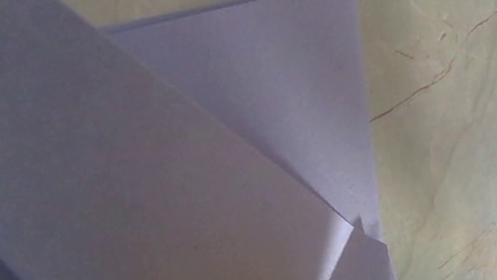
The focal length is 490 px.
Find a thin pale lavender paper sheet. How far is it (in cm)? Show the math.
Location: (119, 199)
Edge pixels: (17, 274), (163, 82)
Apparent size = √((163 - 17)² + (274 - 82)²) = 241 px
Actual size ≈ 3.0 cm
Depth = focal length · actual size / apparent size = 490 · 3.0 / 241 = 6.1 cm
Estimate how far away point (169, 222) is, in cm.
7.0
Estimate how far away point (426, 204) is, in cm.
11.8
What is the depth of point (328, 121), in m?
0.090
